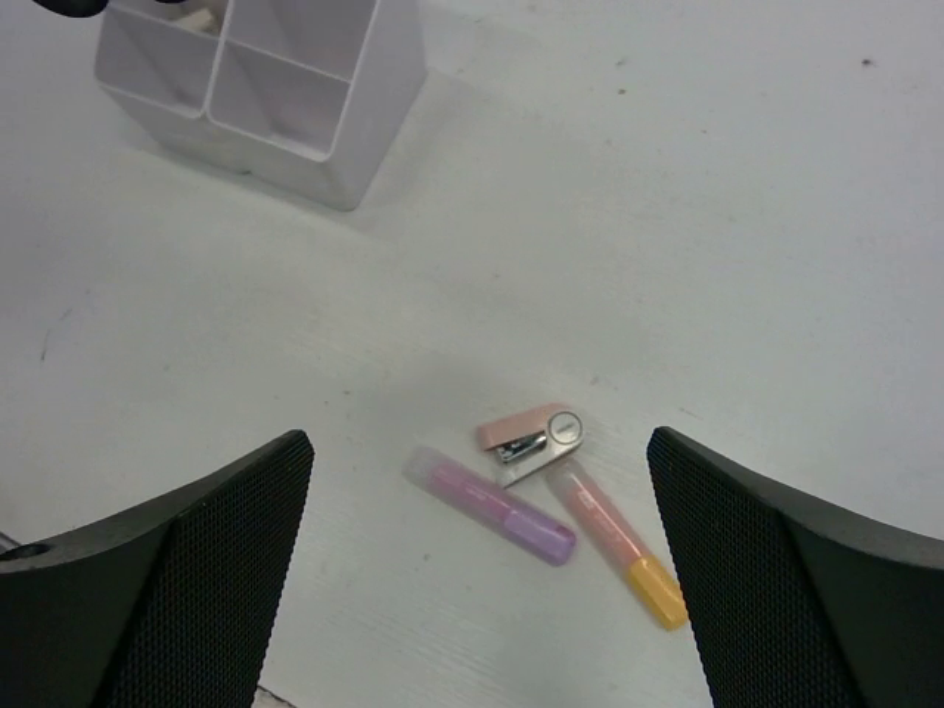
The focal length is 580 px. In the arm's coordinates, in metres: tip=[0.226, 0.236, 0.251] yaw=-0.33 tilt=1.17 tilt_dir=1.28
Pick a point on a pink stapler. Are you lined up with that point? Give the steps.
Pink stapler: pixel (533, 438)
Going straight down, the gripper lands at: (514, 494)
Error right in the image ≈ 0.013 m
Error up in the image ≈ 0.033 m
Image right, in the arm's axes = (cos(yaw), sin(yaw)) = (cos(-0.33), sin(-0.33)) = (0.946, -0.324)
Image up, in the arm's axes = (-sin(yaw), cos(yaw)) = (0.324, 0.946)
Move = error right · image right + error up · image up = 0.013 · (0.946, -0.324) + 0.033 · (0.324, 0.946) = (0.023, 0.027) m
Goal = tip + move = (0.226, 0.236) + (0.023, 0.027) = (0.249, 0.263) m
Length of the move = √(0.023² + 0.027²) = 0.035 m
Lined up (within 0.02 m)? 0.035 ≥ 0.02, so no
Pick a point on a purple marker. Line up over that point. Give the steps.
Purple marker: pixel (440, 475)
Going straight down, the gripper lands at: (514, 494)
Error right in the image ≈ -0.048 m
Error up in the image ≈ 0.012 m
Image right, in the arm's axes = (cos(yaw), sin(yaw)) = (cos(-0.33), sin(-0.33)) = (0.946, -0.324)
Image up, in the arm's axes = (-sin(yaw), cos(yaw)) = (0.324, 0.946)
Move = error right · image right + error up · image up = -0.048 · (0.946, -0.324) + 0.012 · (0.324, 0.946) = (-0.042, 0.027) m
Goal = tip + move = (0.226, 0.236) + (-0.042, 0.027) = (0.184, 0.263) m
Length of the move = √((-0.042)² + 0.027²) = 0.050 m
Lined up before moving (within 0.02 m)? 0.050 ≥ 0.02, so no
